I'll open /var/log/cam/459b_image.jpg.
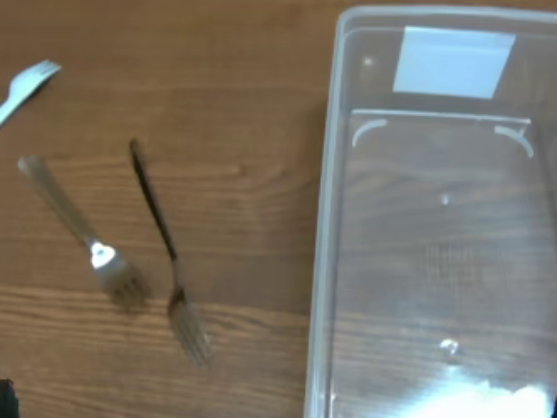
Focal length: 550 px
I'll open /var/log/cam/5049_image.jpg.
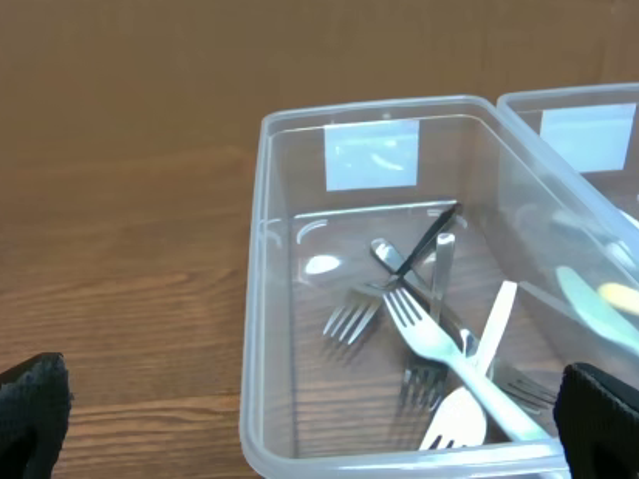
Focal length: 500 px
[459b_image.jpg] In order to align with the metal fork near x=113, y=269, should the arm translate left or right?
Left.
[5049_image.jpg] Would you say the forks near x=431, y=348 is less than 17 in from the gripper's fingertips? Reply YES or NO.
YES.
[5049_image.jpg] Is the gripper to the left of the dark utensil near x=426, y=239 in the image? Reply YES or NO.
YES.
